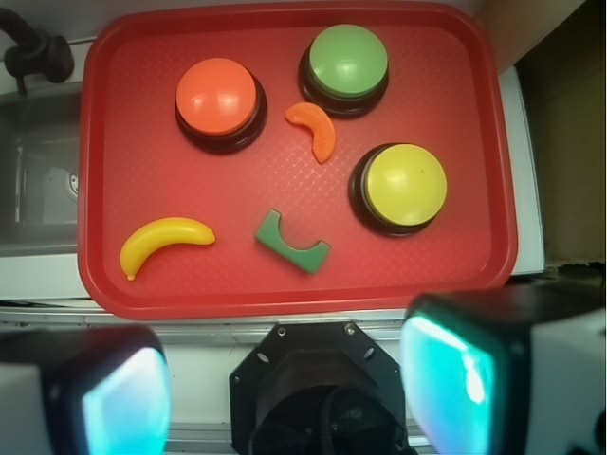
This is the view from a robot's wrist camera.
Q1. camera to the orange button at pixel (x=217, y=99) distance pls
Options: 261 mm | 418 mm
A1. 261 mm

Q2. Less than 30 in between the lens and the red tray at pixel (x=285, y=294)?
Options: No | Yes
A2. Yes

